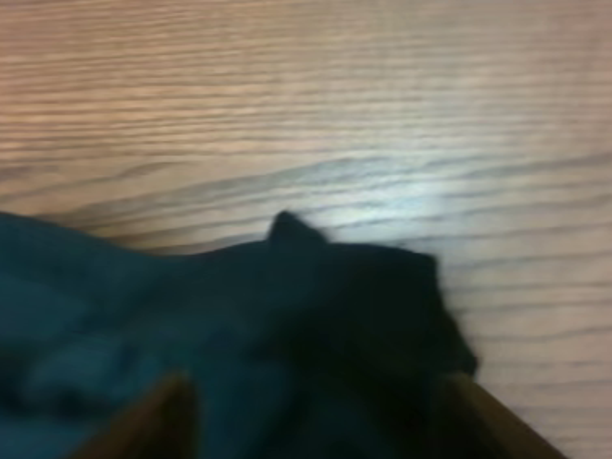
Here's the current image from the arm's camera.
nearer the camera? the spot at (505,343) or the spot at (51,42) the spot at (505,343)
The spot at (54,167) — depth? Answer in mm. ~244 mm
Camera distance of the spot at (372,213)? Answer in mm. ~220 mm
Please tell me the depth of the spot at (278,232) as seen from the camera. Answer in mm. ~224 mm
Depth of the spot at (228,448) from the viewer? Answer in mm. ~196 mm
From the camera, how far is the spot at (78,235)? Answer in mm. ~215 mm
